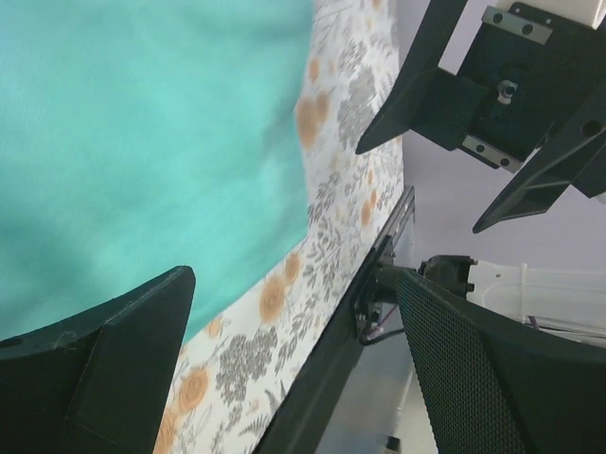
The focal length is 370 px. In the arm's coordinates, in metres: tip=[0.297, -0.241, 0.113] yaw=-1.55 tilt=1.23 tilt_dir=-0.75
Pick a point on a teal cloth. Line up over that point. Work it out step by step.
Teal cloth: pixel (150, 153)
Where the gripper would land: (124, 252)
Offset right in the image ≈ 0.017 m
Offset up in the image ≈ 0.052 m
Image right, in the arm's axes = (cos(yaw), sin(yaw)) = (cos(-1.55), sin(-1.55)) = (0.021, -1.000)
Image up, in the arm's axes = (-sin(yaw), cos(yaw)) = (1.000, 0.021)
Move = offset right × image right + offset up × image up = 0.017 × (0.021, -1.000) + 0.052 × (1.000, 0.021) = (0.052, -0.016) m
Goal = tip + move = (0.297, -0.241) + (0.052, -0.016) = (0.349, -0.257) m
Length of the move = √(0.052² + (-0.016)²) = 0.054 m
Lined up already (within 0.02 m)? 0.054 ≥ 0.02, so no
